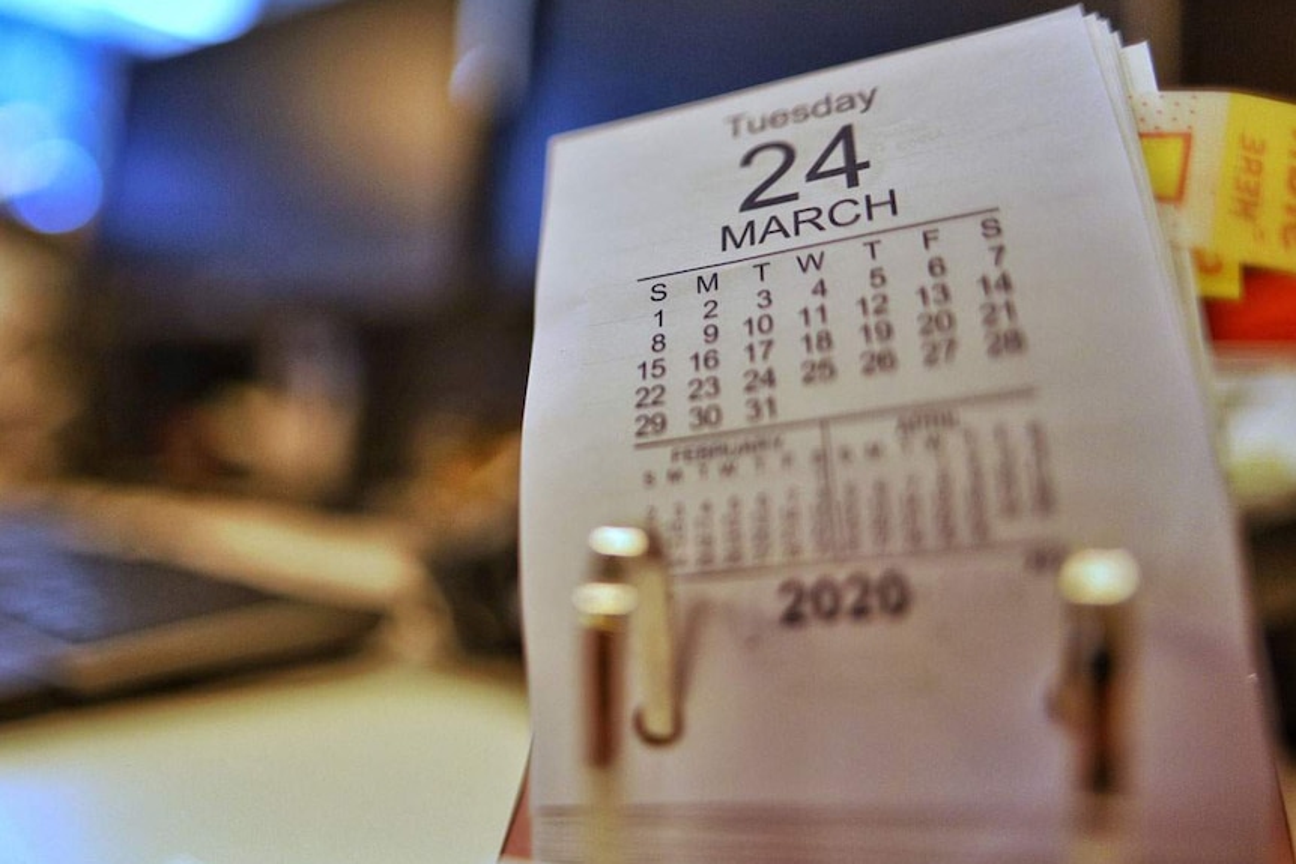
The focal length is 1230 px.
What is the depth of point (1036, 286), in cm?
13.8
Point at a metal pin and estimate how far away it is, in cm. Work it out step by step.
Location: (1098, 663)
Opposite edges: (1098, 552), (1098, 792)
Apparent span = 792 - 552 = 240 px
Physical span: about 2.4 cm
Depth = focal length * physical span / apparent span = 1230 * 2.4 / 240 = 12.3 cm
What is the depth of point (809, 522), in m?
0.136
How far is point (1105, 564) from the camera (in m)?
0.125
